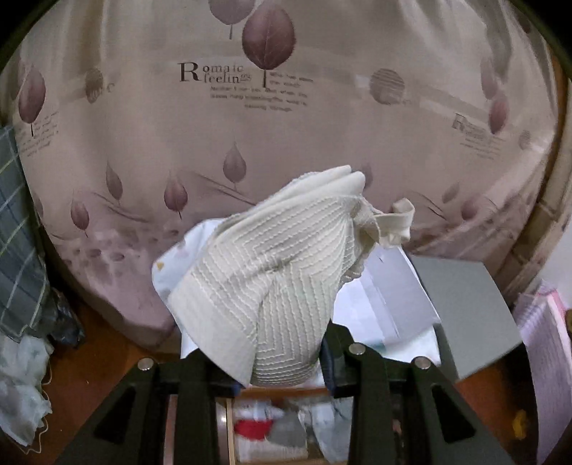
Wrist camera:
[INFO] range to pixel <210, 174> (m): 0.472
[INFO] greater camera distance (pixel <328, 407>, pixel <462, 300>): pixel <462, 300>
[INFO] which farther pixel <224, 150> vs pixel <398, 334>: pixel <224, 150>
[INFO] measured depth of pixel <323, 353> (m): 0.082
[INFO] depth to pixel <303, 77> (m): 0.333
